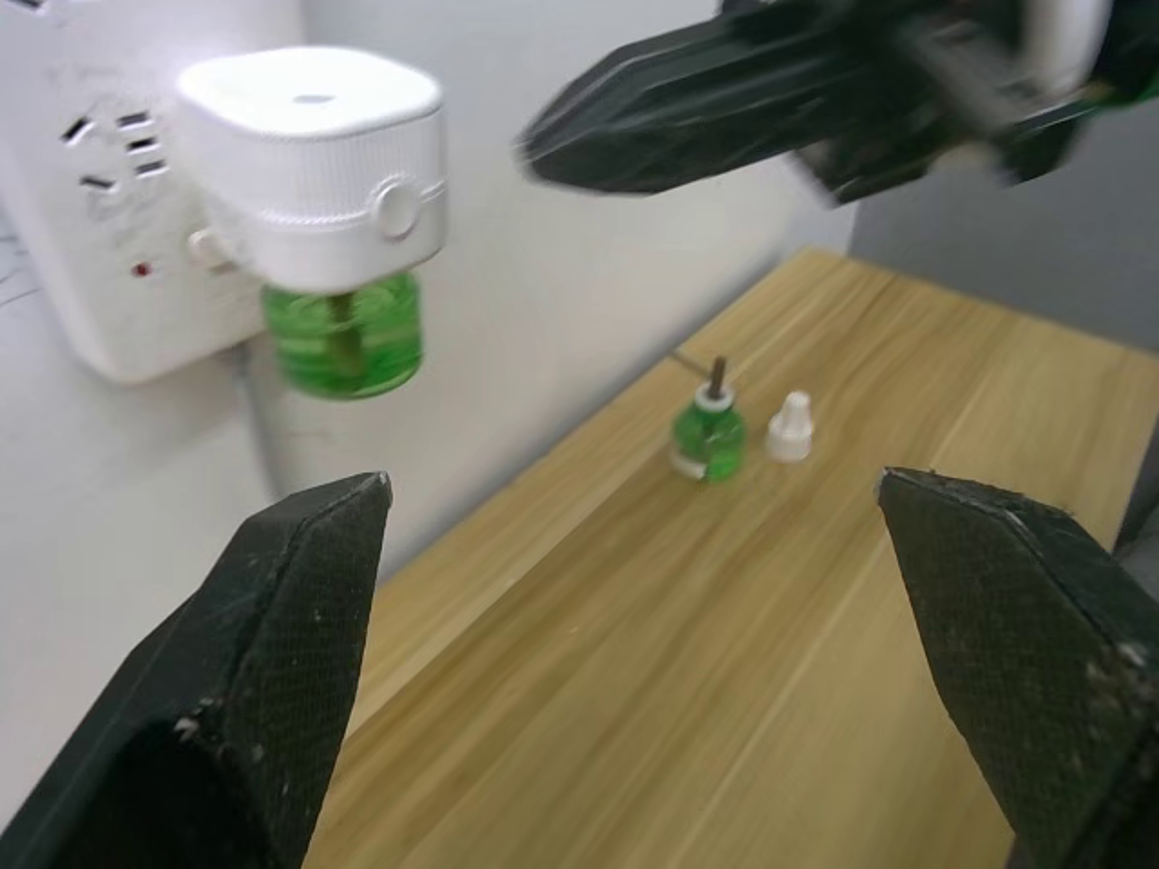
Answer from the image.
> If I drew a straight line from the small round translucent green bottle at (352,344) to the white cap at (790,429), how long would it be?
29.4 centimetres
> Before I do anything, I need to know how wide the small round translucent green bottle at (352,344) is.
3.9 centimetres
